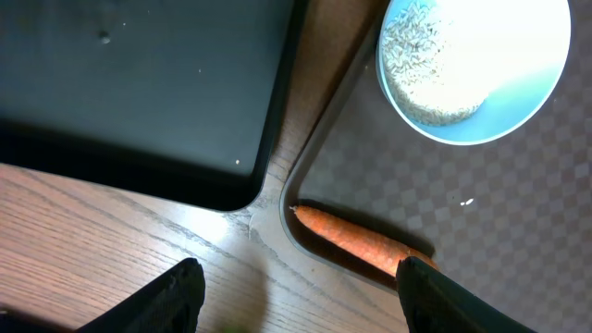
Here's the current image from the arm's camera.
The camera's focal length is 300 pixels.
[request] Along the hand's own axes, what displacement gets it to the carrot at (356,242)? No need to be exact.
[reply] 0.05m to the right; 0.08m down; 0.11m forward
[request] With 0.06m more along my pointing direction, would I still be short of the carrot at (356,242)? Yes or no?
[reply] yes
